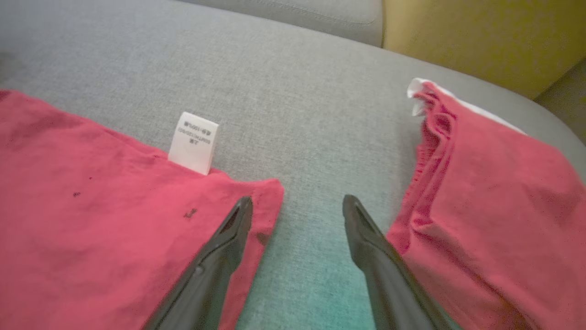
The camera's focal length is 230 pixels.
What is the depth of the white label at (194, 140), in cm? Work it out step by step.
Actual size ≈ 3.1 cm
Endpoints: (187, 167), (201, 117)
Apparent size = √((201 - 187)² + (167 - 117)²) = 52 px
Distance from the camera = focal length · actual size / apparent size = 230 · 3.1 / 52 = 13.7 cm
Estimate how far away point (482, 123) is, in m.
0.14
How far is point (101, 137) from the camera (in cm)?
14.0
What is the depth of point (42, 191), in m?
0.12
